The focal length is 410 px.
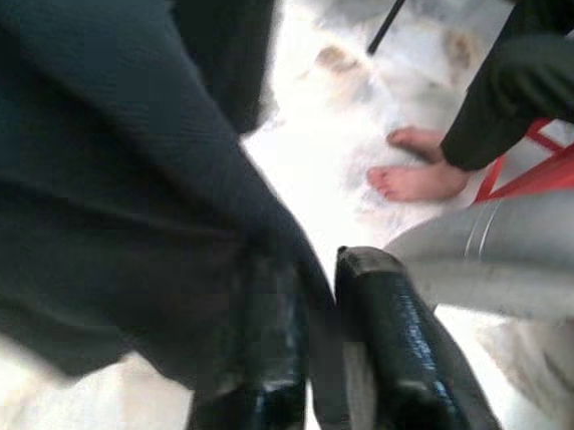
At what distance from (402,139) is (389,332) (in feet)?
3.407

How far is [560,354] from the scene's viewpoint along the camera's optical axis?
951 millimetres

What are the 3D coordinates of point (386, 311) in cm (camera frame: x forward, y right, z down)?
(6.5, 1.6, 1.5)

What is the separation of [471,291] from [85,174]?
0.333 metres

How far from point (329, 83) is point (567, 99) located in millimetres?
583

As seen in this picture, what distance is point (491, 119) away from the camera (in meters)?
0.800

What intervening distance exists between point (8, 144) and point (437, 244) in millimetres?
344

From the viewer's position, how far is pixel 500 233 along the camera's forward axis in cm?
30.8

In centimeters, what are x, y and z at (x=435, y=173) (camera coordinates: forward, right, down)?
(95.2, 34.8, -9.5)

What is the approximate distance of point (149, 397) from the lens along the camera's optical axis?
2.285 ft

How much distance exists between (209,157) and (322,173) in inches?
36.28

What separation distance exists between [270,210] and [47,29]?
1.95 inches

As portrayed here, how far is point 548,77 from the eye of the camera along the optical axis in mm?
690

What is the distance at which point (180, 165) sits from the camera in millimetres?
73

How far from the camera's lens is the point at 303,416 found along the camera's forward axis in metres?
0.060

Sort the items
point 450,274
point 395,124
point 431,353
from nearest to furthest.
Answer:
point 431,353 → point 450,274 → point 395,124

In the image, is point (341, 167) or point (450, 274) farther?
point (341, 167)

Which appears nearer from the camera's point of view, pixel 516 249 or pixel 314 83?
pixel 516 249

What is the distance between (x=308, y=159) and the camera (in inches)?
39.15

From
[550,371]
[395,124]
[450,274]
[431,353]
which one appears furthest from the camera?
[395,124]

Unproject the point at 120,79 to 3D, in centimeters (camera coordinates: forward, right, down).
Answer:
(6.7, -2.8, -2.3)

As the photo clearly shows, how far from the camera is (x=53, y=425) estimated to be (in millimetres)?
656

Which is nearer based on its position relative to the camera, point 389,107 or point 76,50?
point 76,50
